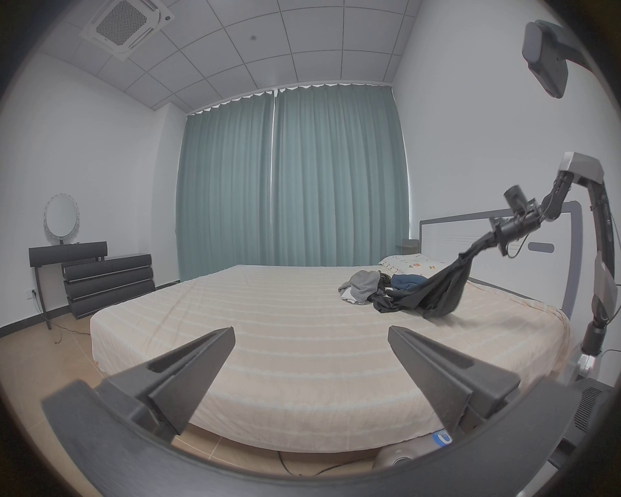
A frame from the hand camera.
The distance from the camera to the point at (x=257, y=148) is 6.5 ft.
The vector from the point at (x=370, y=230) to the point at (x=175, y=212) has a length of 9.4 ft.
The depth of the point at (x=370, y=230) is 6.3 ft.
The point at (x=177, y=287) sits 2.9 ft from the camera.
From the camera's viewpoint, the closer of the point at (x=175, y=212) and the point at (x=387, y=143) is the point at (x=387, y=143).
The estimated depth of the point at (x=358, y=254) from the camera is 6.4 ft.
